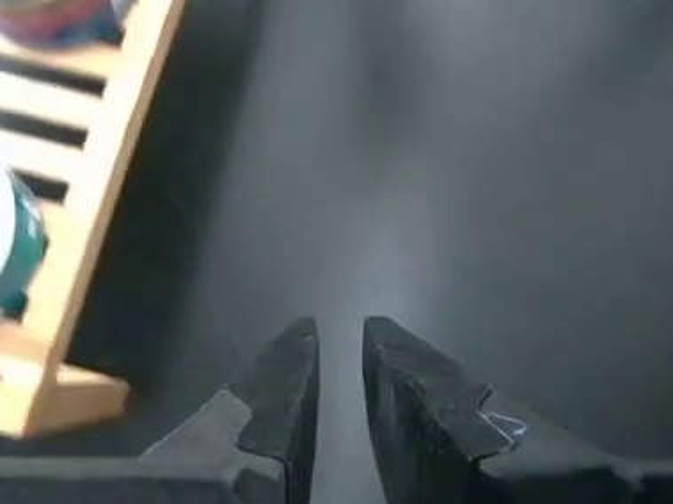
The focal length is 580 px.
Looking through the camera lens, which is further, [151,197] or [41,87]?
[151,197]

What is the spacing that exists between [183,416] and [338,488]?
0.383 ft

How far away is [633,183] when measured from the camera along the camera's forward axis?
463 mm

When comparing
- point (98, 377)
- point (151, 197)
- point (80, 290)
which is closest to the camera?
point (80, 290)

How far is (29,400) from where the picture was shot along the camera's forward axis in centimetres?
23.0

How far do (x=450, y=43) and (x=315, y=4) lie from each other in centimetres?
11.5

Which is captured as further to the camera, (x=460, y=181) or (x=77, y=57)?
(x=460, y=181)

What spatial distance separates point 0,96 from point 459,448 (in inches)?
10.78

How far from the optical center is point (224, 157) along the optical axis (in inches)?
17.14

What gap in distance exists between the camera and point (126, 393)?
1.289 feet

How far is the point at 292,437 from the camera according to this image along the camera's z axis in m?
0.061

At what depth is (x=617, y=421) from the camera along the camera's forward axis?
42.4cm

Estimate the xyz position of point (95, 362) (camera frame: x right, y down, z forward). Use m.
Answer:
(-0.171, 0.078, 0.394)

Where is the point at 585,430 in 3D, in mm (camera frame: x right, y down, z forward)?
(174, 125, 420)

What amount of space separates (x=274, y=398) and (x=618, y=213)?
1.472ft

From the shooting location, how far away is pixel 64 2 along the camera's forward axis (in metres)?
0.229

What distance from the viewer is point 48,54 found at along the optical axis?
0.259 m

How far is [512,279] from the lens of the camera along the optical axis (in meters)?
0.438

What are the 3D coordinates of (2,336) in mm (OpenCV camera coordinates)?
(-142, 36, 233)

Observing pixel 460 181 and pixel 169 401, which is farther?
pixel 460 181

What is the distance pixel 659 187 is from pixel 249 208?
31.9 centimetres

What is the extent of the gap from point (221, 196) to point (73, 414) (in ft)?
0.620

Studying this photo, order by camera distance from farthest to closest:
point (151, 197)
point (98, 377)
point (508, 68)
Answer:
point (508, 68) > point (151, 197) > point (98, 377)
